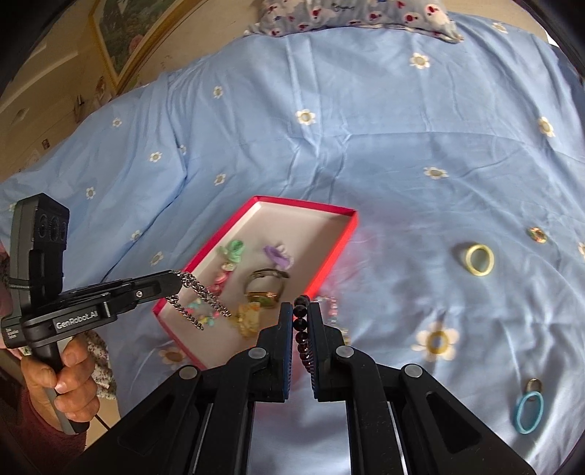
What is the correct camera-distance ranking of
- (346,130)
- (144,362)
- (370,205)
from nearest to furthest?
(144,362) < (370,205) < (346,130)

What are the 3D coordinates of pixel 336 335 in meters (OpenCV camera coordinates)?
(0.017, 0.038, 0.095)

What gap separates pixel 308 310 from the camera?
0.115 m

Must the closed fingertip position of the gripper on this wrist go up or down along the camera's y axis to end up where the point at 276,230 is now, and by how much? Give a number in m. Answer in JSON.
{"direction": "up", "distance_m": 0.070}

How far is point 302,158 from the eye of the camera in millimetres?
519

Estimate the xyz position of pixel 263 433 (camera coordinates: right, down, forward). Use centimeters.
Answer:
(-3.2, 17.0, 15.5)

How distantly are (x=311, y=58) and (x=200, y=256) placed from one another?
0.540m

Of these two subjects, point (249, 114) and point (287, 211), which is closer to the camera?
point (287, 211)

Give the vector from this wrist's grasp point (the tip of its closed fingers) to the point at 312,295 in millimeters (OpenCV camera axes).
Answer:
(16, 16, 129)

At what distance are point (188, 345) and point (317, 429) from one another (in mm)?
210

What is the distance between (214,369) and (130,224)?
758 millimetres

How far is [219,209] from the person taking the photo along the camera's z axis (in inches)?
20.98

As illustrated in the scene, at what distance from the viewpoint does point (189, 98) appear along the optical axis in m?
0.610

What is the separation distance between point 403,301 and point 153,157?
3.060 ft

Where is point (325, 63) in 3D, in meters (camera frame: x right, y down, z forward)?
(0.070, -0.466, 0.411)

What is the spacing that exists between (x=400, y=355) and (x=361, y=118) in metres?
0.483

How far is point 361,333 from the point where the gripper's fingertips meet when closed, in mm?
117

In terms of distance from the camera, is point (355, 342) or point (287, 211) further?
point (287, 211)

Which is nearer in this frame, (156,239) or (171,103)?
(156,239)

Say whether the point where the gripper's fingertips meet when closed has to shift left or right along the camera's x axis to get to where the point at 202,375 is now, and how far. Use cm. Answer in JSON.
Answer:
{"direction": "left", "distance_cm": 3.7}

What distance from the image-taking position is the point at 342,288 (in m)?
0.264

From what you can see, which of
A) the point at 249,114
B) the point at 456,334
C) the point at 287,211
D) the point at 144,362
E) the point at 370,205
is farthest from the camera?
the point at 249,114

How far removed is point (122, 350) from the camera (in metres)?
0.297

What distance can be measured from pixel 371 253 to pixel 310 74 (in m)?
0.473

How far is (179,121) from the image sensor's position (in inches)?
27.24

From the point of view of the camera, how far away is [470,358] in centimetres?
14.6

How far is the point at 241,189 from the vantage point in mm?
570
